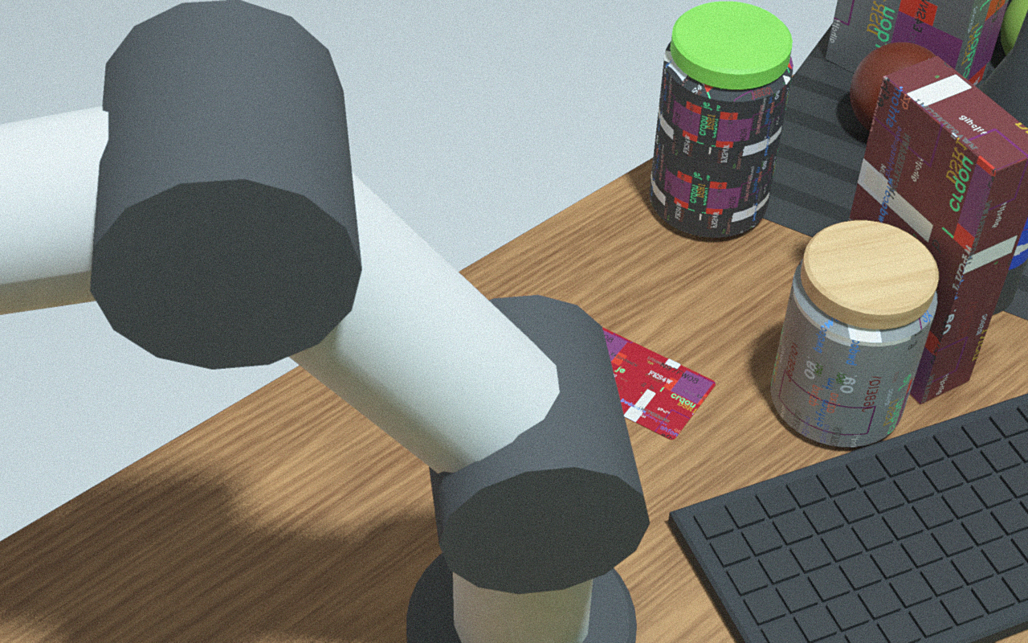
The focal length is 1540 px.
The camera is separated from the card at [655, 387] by 913 millimeters.
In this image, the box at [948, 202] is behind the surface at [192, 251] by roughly 326 millimeters.
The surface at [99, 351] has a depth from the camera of 1998 millimeters.
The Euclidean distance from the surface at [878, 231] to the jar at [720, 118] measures 132 millimeters.
